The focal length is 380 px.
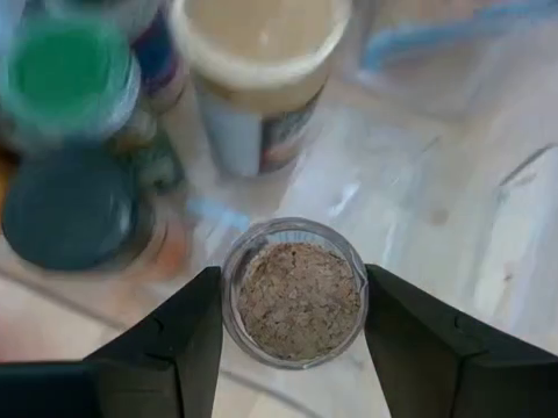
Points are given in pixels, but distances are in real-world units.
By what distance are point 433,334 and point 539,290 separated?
0.212m

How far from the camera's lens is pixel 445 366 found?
0.064m

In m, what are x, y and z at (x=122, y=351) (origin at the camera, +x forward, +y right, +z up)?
(0.059, -0.025, -0.023)

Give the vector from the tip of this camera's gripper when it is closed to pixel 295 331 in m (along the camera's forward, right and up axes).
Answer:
(-0.020, 0.001, -0.009)

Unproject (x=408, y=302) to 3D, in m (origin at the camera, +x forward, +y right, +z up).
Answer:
(0.080, 0.027, -0.020)

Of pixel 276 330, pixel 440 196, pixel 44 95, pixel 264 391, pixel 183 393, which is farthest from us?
pixel 440 196

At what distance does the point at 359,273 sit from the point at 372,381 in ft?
0.497

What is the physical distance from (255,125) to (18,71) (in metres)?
0.085

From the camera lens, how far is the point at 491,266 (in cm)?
23.5

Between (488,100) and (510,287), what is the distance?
122mm

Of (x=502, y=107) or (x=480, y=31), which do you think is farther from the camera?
(x=502, y=107)

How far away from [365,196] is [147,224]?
5.80 inches

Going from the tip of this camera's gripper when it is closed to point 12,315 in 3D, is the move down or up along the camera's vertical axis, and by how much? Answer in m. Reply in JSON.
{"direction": "down", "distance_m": 0.042}

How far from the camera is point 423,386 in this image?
0.071 meters

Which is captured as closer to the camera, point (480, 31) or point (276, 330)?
point (276, 330)

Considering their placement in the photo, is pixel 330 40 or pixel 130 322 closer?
pixel 330 40

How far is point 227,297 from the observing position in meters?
0.091

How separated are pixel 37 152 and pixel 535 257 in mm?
268

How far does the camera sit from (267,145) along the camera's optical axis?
17.3cm

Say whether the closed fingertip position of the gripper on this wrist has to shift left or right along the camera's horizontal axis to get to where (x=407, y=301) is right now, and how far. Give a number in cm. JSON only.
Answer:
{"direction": "right", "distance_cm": 2.5}

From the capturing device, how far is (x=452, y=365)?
0.062m

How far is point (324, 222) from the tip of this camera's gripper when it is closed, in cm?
12.7

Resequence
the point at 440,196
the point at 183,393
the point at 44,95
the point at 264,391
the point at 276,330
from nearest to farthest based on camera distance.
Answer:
the point at 183,393 < the point at 276,330 < the point at 44,95 < the point at 264,391 < the point at 440,196

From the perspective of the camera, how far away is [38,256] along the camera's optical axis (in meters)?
0.111

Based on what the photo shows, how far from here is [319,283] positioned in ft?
0.298

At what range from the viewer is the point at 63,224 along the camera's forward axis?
11.3cm

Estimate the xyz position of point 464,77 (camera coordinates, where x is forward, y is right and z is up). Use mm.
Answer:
(261, 124, 88)
